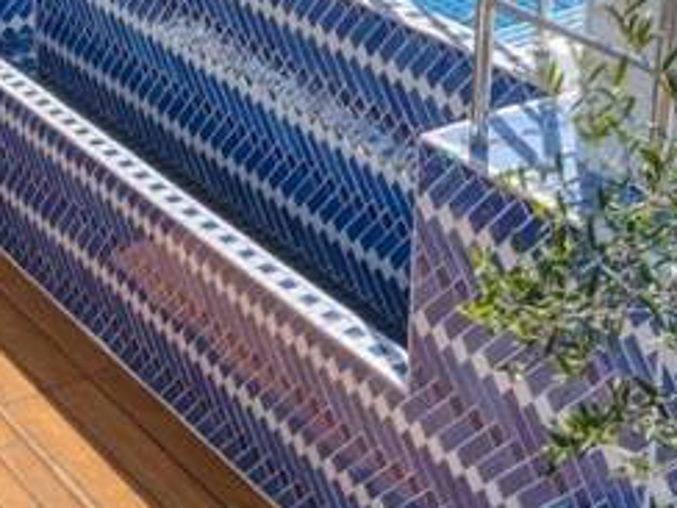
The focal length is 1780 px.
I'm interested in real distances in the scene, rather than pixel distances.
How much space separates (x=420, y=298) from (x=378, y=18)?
0.93 meters

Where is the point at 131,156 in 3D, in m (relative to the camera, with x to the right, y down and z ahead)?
(-0.54, -0.26, 4.76)

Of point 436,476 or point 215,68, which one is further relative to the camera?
point 215,68

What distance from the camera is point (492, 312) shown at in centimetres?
185

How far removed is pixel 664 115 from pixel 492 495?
106 cm

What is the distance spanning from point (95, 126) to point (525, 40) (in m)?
1.84

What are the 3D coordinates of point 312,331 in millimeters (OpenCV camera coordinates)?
(-56, 171, 3964)

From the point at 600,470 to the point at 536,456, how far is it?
136mm

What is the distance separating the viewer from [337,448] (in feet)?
13.1

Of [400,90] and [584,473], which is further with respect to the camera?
[400,90]

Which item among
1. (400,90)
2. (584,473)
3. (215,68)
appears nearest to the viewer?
(584,473)

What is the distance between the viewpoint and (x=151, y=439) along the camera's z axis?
444cm

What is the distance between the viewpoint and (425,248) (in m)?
3.56

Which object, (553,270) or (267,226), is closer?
(553,270)

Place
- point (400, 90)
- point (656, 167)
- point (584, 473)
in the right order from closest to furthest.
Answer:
point (656, 167), point (584, 473), point (400, 90)

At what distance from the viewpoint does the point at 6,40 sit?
628 centimetres

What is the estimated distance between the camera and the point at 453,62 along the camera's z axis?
4.00m

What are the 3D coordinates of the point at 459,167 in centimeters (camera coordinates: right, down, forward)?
(23, -16, 335)

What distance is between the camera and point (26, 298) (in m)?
5.13

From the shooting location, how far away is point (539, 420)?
337 centimetres

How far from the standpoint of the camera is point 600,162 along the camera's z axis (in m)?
2.48

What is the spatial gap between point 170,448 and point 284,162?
2.78 feet

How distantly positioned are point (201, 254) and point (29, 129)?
3.34 ft
